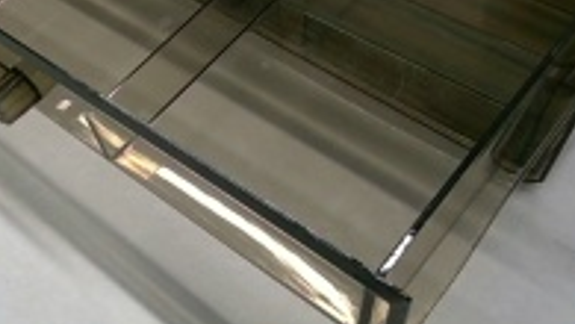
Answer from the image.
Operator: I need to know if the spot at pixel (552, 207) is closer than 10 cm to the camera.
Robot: No.
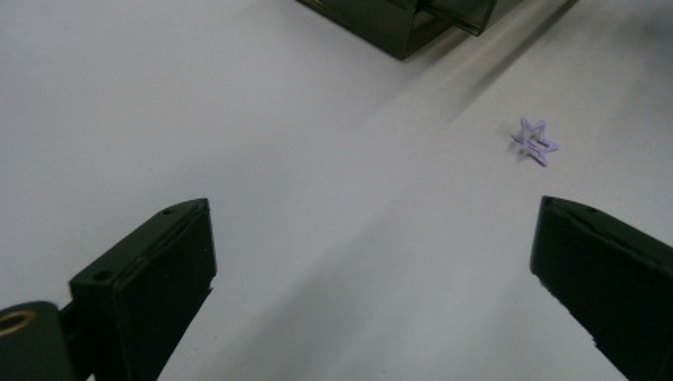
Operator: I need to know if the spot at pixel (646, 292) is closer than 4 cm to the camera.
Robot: No.
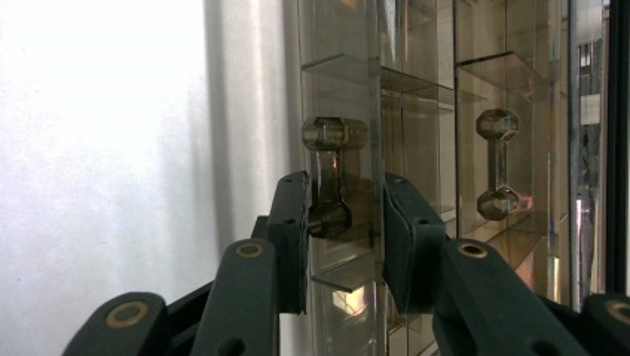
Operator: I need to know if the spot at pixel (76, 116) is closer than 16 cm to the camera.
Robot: Yes.
